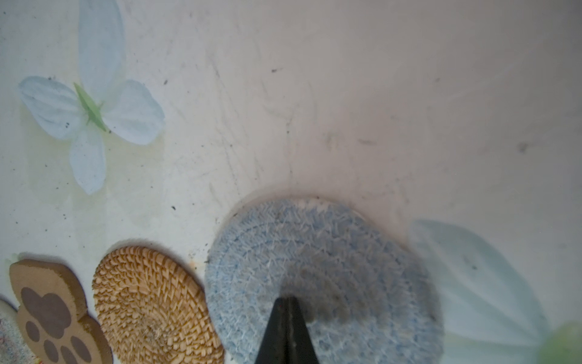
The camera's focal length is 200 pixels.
Operator: For the fingers to point straight at the grey-blue woven round at (314, 268), how much horizontal and vertical travel is needed?
Robot: Right by 14 mm, then up by 18 mm.
Operator: How far must you still advance to be level with the grey-blue woven round at (314, 268)?
Robot: About 6 mm.
